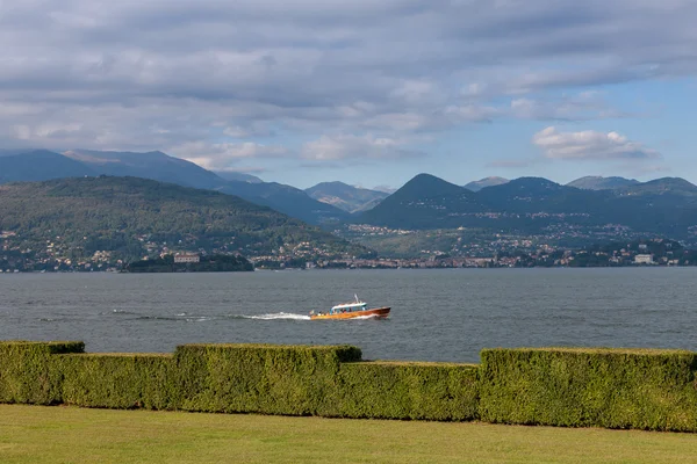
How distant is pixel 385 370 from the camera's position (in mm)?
21016

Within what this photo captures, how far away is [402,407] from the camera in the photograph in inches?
819

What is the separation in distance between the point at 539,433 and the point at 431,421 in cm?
258

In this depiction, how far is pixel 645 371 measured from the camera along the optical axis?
1925 cm

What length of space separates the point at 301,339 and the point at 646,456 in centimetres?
5199

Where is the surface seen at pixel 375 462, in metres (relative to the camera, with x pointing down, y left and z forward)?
(3.80, -0.45, 15.69)

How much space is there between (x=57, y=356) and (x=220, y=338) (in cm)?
4428

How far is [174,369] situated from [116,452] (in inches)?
233

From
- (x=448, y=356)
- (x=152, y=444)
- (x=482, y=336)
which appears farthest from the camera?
(x=482, y=336)

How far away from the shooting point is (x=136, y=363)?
22.8 meters

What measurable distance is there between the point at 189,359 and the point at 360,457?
7.60 meters

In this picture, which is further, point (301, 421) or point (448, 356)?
point (448, 356)

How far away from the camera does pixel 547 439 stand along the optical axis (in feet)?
59.5

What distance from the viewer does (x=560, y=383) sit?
782 inches

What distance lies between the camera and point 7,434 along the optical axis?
728 inches

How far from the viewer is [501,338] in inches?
2512

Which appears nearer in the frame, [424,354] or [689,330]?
[424,354]

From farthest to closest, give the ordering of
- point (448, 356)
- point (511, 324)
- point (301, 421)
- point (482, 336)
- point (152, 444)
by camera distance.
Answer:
1. point (511, 324)
2. point (482, 336)
3. point (448, 356)
4. point (301, 421)
5. point (152, 444)

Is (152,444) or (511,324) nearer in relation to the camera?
(152,444)

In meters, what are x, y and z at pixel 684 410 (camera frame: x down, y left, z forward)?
(3.53, -6.65, 18.83)

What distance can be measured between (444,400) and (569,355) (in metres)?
2.84

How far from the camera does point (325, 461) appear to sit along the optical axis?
51.8 feet

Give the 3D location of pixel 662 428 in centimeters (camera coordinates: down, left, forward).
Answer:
(394, -628, 1903)
